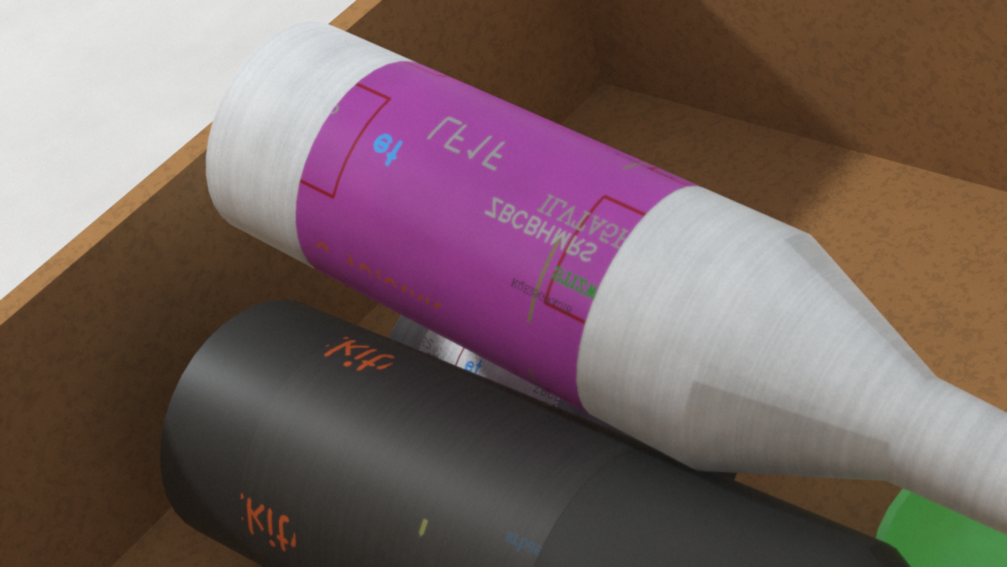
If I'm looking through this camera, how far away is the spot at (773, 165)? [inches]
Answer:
29.1 inches
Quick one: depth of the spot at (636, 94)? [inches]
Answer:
31.4 inches
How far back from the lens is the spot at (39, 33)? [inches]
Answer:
38.2 inches
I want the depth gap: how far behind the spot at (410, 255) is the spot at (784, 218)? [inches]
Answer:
7.1 inches
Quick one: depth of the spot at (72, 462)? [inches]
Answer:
24.6 inches
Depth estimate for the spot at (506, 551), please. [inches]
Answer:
19.9 inches
